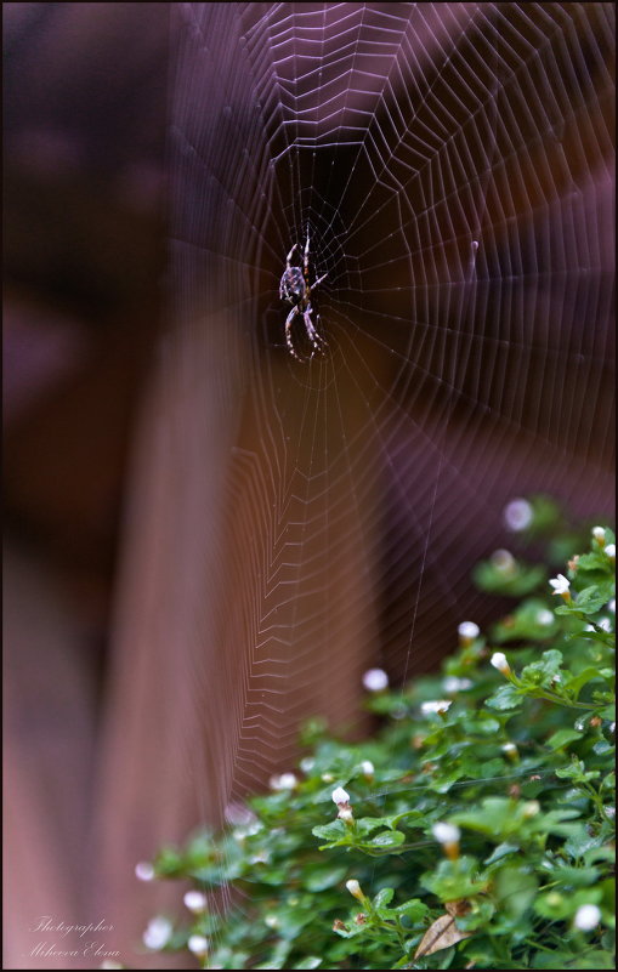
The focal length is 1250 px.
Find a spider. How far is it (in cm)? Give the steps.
Position in the image: (300, 300)
Edges: (306, 359), (307, 227)
Size in pixels = sqrt((307 - 306)**2 + (359 - 227)**2) = 132 px
Physical size ~ 2.9 cm
Depth = focal length * physical size / size in pixels = 1250 * 2.9 / 132 = 27.5 cm
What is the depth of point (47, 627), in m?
0.31
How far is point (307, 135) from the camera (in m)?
0.26
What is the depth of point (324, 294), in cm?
26.9
